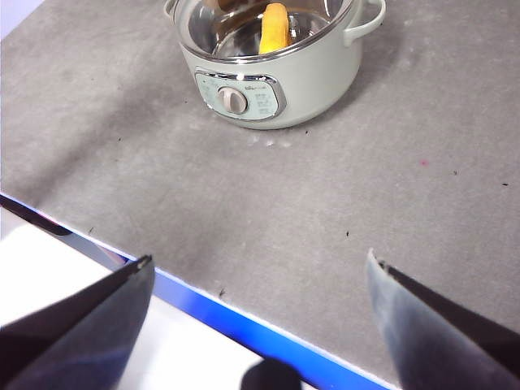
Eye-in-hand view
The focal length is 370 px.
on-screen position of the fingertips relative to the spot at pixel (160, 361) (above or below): above
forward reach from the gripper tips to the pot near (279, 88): 348 mm
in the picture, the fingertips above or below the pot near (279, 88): below
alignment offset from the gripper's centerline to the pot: 15 mm right and 31 mm up
